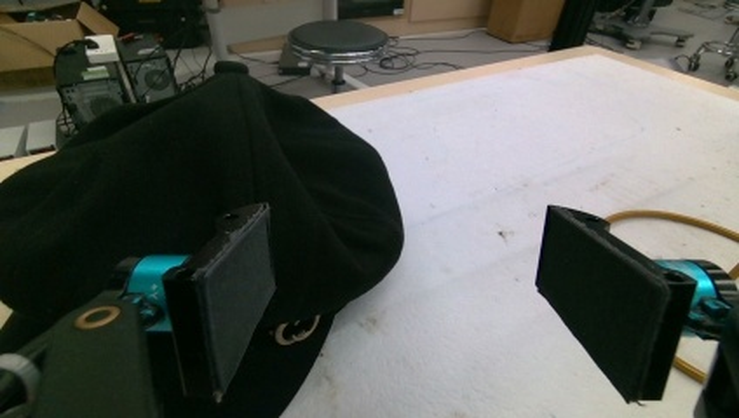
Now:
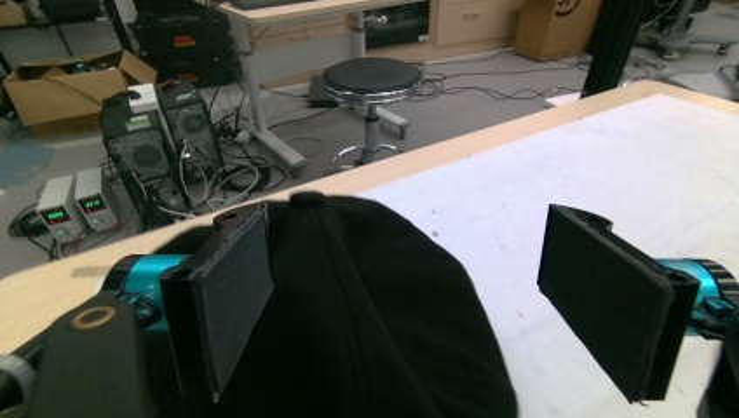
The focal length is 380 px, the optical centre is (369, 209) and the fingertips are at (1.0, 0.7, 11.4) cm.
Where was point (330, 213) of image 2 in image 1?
[252, 82]
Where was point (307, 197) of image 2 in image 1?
[231, 66]
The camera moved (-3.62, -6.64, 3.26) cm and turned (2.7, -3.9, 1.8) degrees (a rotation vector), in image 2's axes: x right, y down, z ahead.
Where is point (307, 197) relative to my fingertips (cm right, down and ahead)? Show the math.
Match in image 1: (231, 66)
Lens distortion: small
Corrected for the turn = (231, 66) rotated by (-2.7, 3.9, -1.8) degrees = (258, 93)
Shift in y = 93 - 197 = -104 px
Pixels from centre = 93 - 209 = -116 px
Depth = (focal length * move down - pixels from centre * move ahead) / shift = (380 * (-6.64) - (-116) * 3.26) / (-104) = (-2523.2 - (-378.16)) / (-104) = -2145.04 / (-104) = 20.6 cm
Right of the camera = (x - centre x) * depth / focal length = (307 - 369) * 20.6 / 380 = -3.4 cm
Down from the camera = (y - centre y) * depth / focal length = (197 - 209) * 20.6 / 380 = -0.7 cm
Offset = (right, down, depth) - fingertips = (-3.4, -0.7, 20.6) - (1.0, 0.7, 11.4) = (-4.4, -1.4, 9.2) cm
Between the fingers? no
